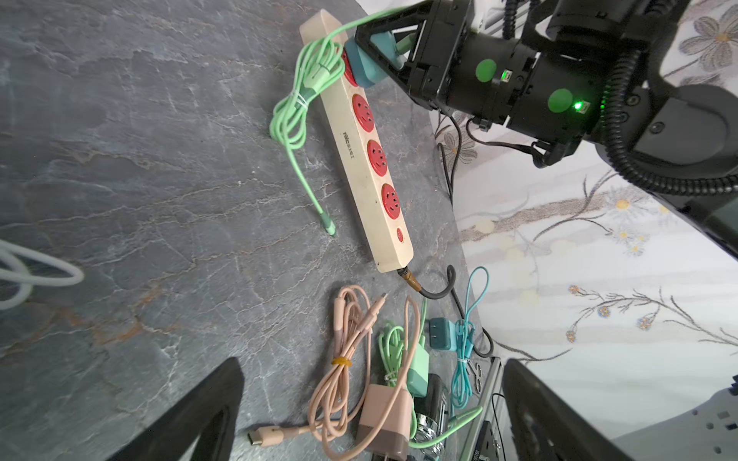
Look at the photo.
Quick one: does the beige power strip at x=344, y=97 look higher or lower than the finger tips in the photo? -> higher
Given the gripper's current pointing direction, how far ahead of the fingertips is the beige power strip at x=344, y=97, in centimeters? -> 21
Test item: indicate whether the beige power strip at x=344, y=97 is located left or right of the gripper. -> left
